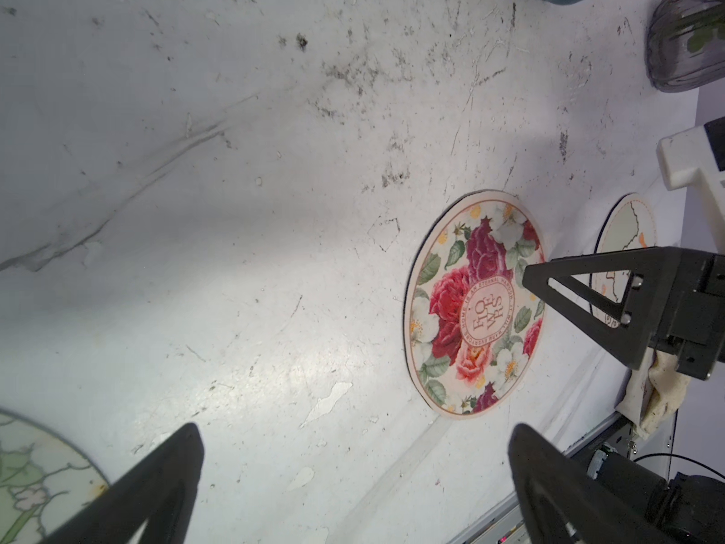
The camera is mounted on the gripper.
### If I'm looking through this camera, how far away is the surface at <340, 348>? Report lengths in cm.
19.4

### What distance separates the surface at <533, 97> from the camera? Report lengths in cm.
25.7

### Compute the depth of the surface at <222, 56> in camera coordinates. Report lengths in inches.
5.6

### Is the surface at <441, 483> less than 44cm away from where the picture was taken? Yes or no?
Yes.

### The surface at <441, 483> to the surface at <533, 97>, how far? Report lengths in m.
0.315

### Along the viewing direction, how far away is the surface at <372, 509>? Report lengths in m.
0.223

